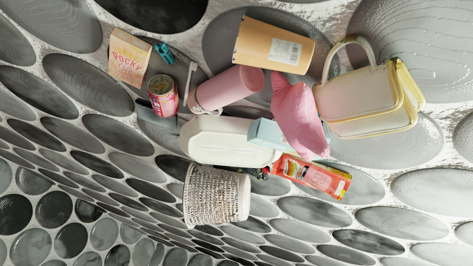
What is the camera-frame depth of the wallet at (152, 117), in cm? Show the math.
Edges: (135, 107), (176, 121)
True size across the view ≈ 12.3 cm
Apparent size = √((176 − 135)² + (121 − 107)²) = 43 px
Focal length ≈ 340 px
Distance from the camera = focal length × true size / apparent size = 340 × 12.3 / 43 = 97.3 cm
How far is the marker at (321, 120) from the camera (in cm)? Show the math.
Edges: (272, 118), (323, 123)
True size across the view ≈ 11.5 cm
Apparent size = √((323 − 272)² + (123 − 118)²) = 51 px
Distance from the camera = focal length × true size / apparent size = 340 × 11.5 / 51 = 76.7 cm
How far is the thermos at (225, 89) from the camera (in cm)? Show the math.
Edges: (190, 111), (262, 68)
True size across the view ≈ 17.4 cm
Apparent size = √((262 − 190)² + (111 − 68)²) = 84 px
Distance from the camera = focal length × true size / apparent size = 340 × 17.4 / 84 = 70.4 cm
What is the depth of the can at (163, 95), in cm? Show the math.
Edges: (157, 74), (169, 117)
True size across the view ≈ 10.4 cm
Apparent size = √((169 − 157)² + (117 − 74)²) = 45 px
Distance from the camera = focal length × true size / apparent size = 340 × 10.4 / 45 = 78.6 cm
